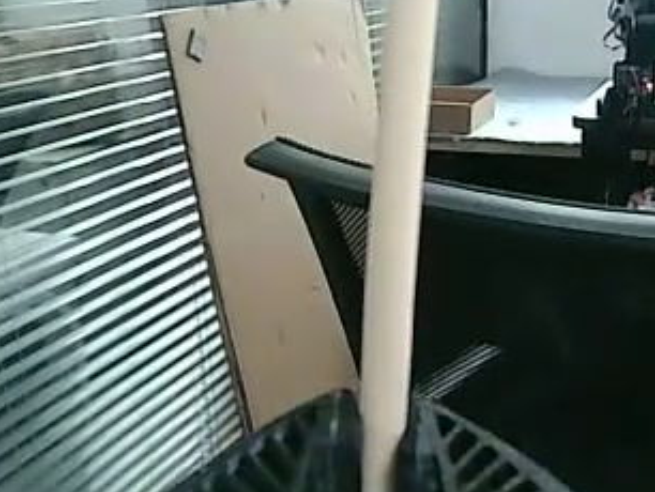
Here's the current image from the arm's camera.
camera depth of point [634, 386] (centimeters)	54.2
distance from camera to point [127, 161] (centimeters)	103.7
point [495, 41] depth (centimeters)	187.0
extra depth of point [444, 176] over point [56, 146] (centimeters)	47.9
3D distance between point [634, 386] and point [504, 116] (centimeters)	102.2
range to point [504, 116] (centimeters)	151.8
